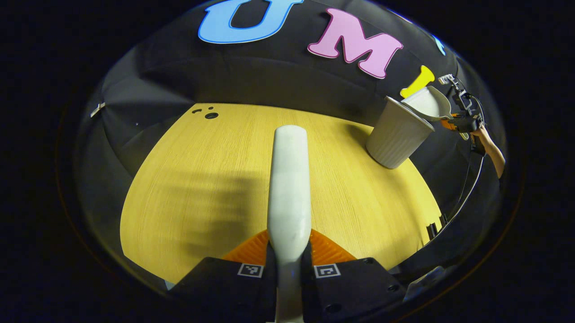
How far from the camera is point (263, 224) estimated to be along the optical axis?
0.249m

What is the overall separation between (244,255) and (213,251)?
0.173m

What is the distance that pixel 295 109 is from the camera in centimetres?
62.6

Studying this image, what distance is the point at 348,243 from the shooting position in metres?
0.242

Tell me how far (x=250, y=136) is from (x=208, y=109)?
0.306 metres

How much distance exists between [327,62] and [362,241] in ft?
2.094

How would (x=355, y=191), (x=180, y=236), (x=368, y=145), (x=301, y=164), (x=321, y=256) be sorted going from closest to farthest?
(x=321, y=256), (x=301, y=164), (x=180, y=236), (x=355, y=191), (x=368, y=145)

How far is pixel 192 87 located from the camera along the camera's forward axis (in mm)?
436

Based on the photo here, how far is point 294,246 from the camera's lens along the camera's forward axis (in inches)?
3.65

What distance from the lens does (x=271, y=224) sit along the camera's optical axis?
104 mm

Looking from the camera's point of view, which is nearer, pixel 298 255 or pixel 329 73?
pixel 298 255

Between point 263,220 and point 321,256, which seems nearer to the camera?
point 321,256

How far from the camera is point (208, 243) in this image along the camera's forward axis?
0.193 metres

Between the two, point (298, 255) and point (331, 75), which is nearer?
point (298, 255)

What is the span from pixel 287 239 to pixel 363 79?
2.165 ft

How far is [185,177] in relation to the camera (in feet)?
0.914

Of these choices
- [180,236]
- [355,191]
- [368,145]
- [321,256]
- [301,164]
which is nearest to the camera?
[321,256]

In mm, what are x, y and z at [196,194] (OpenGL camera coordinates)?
(-195, -73, -259)

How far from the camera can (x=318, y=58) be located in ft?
1.227

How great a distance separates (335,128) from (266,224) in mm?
520

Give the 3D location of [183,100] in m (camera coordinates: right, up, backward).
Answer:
(-0.486, 0.345, -0.479)

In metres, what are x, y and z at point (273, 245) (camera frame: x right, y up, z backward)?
(-0.011, -0.072, -0.097)

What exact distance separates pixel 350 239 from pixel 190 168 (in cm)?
41.8
